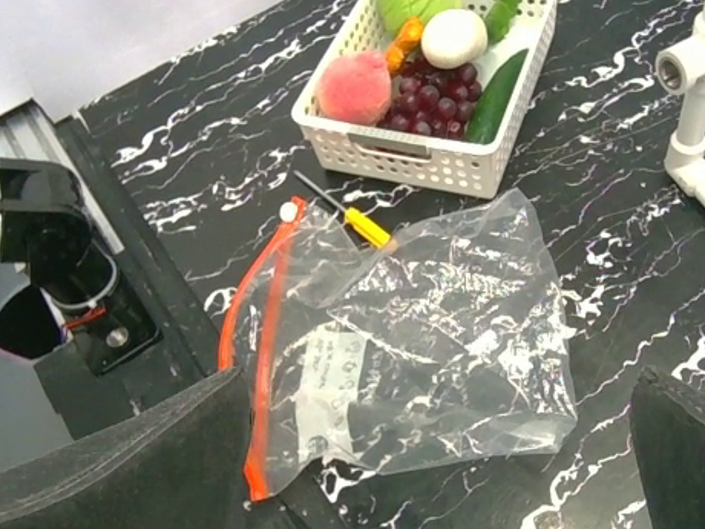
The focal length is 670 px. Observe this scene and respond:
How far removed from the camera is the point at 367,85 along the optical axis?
25.20 inches

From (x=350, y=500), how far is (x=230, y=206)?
0.345 m

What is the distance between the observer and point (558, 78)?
73.5cm

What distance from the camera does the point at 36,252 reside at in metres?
0.588

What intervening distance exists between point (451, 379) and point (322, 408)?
0.112 meters

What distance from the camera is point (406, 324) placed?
0.599m

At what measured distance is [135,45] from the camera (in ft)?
2.938

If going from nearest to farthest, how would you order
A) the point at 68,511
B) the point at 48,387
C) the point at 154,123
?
the point at 68,511 < the point at 48,387 < the point at 154,123

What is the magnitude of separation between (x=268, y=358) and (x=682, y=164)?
16.44 inches

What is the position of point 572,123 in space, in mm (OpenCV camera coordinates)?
(236, -152, 693)

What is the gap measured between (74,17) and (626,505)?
795mm

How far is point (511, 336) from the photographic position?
22.38 inches

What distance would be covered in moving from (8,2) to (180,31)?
0.191 meters

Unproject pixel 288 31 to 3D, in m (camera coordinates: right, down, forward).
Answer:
(-0.077, -0.298, 0.883)

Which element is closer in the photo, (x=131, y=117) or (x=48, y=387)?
(x=48, y=387)

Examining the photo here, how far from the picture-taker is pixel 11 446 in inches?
24.43

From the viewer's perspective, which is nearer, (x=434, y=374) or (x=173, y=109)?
(x=434, y=374)

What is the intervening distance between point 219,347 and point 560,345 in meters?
0.303

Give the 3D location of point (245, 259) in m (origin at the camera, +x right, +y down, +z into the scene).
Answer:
(-0.103, -0.004, 0.683)

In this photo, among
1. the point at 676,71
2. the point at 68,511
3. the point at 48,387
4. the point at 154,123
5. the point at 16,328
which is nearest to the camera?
the point at 68,511

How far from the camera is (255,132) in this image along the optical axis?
788 mm

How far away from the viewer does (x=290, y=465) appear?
0.552m

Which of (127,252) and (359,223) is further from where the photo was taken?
(127,252)
